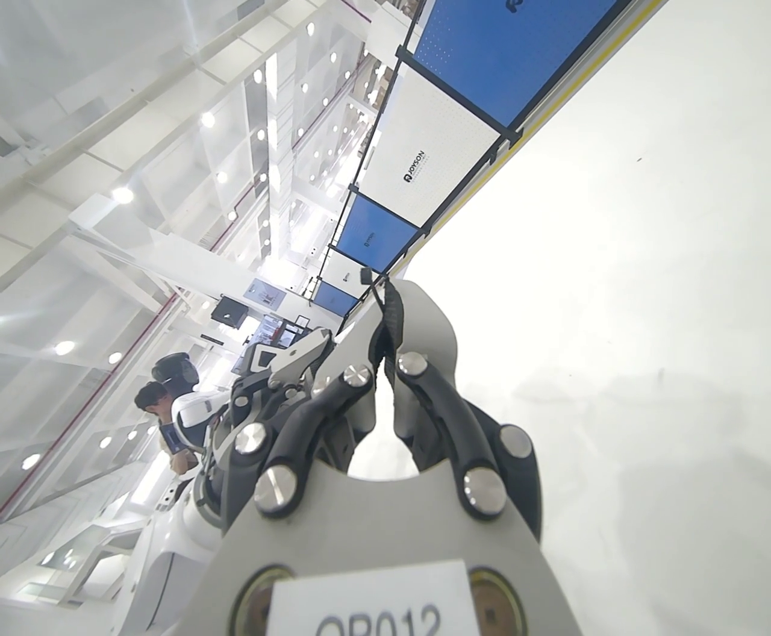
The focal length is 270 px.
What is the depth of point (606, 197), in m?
0.228
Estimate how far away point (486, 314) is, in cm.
30.6
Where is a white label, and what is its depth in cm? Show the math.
Location: (426, 599)
Edges: (271, 598), (471, 598)
Apparent size = 471 - 271 = 200 px
Actual size ≈ 3.4 cm
Distance = focal length · actual size / apparent size = 270 · 3.4 / 200 = 4.6 cm
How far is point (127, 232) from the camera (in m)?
3.856
